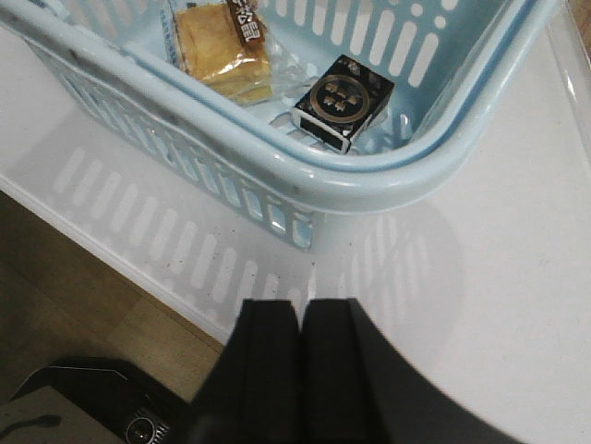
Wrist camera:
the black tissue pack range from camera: 0.371 meters
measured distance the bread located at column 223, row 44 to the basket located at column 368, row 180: 0.237 meters
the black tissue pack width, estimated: 0.074 meters
